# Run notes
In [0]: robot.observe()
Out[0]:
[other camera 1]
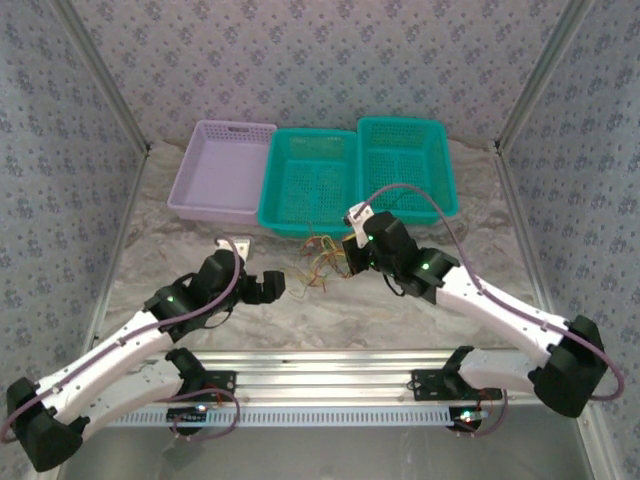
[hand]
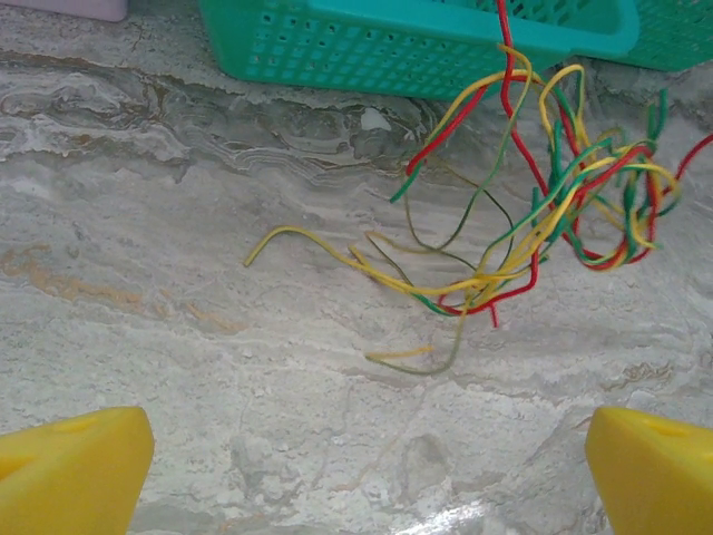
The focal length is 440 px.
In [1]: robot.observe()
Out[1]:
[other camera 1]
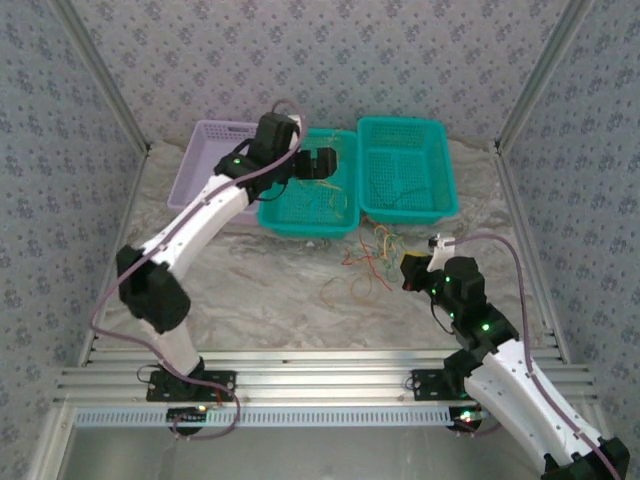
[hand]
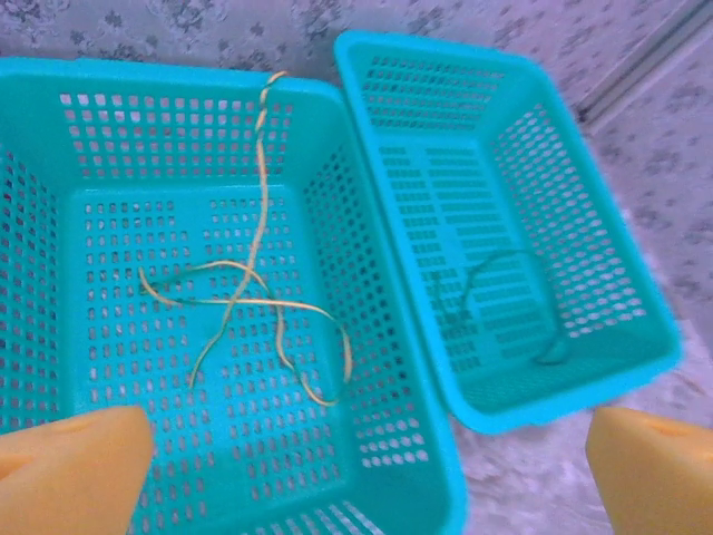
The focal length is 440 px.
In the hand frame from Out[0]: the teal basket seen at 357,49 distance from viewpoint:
233mm
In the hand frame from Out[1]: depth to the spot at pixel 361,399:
341mm
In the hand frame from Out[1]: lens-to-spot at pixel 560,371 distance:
389mm
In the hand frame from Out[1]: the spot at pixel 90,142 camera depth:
331mm
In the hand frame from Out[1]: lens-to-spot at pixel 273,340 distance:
365mm
